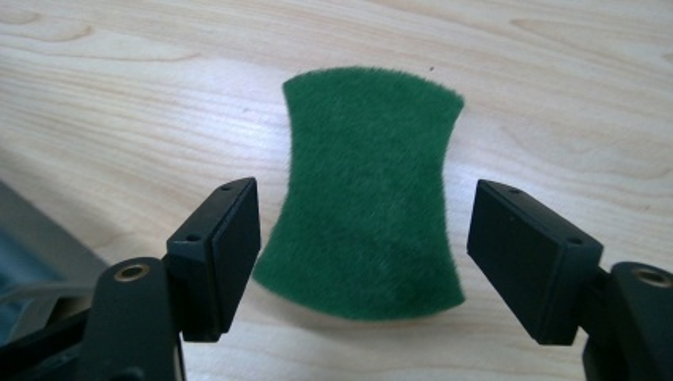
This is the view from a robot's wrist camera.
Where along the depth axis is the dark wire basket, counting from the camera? Not in frame.
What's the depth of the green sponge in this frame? About 129 millimeters.
